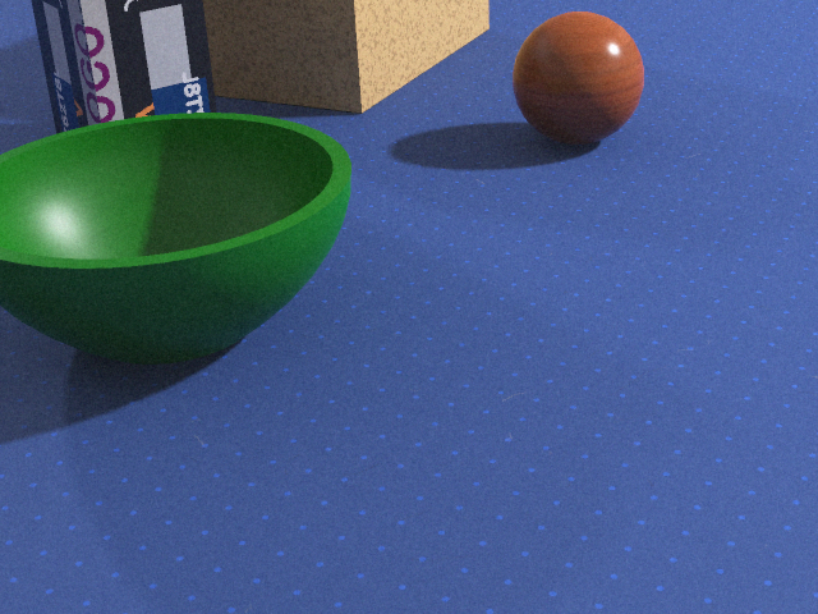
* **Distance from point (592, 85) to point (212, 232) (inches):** 5.1in
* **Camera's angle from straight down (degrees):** 62°
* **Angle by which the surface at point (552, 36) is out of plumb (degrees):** 54°
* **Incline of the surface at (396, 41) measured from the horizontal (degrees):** 90°
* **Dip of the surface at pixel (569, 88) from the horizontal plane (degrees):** 80°
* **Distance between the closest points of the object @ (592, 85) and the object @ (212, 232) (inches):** 3.8in
